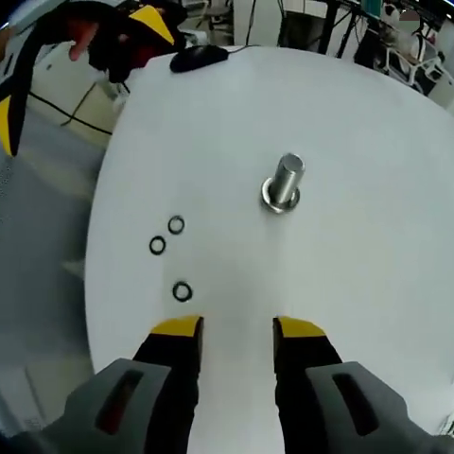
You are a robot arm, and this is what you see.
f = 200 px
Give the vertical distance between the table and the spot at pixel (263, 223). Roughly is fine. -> 0 millimetres.
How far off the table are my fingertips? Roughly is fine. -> 39 millimetres.
